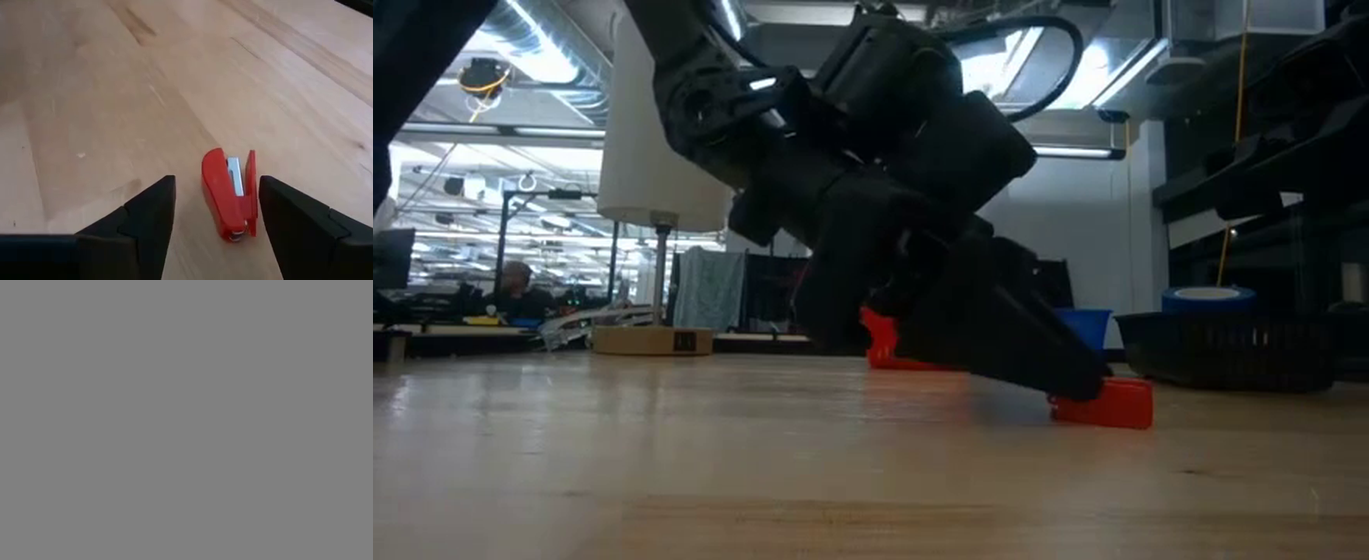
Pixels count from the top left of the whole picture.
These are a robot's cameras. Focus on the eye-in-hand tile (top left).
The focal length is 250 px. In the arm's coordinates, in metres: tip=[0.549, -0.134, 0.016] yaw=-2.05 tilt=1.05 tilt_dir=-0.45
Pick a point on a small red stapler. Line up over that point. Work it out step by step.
Small red stapler: pixel (229, 195)
Going straight down, the gripper lands at: (216, 188)
Gap right in the image ≈ 0.005 m
Gap up in the image ≈ -0.004 m
Image right, in the arm's axes = (cos(yaw), sin(yaw)) = (cos(-2.05), sin(-2.05)) = (-0.461, -0.887)
Image up, in the arm's axes = (-sin(yaw), cos(yaw)) = (0.887, -0.461)
Move = gap right × image right + gap up × image up = 0.005 × (-0.461, -0.887) + (-0.004) × (0.887, -0.461) = (-0.006, -0.003) m
Goal = tip + move = (0.549, -0.134) + (-0.006, -0.003) = (0.543, -0.137) m
Distance to move = √((-0.006)² + (-0.003)²) = 0.007 m
Lined up before moving (within 0.02 m)? 0.007 < 0.02, so yes
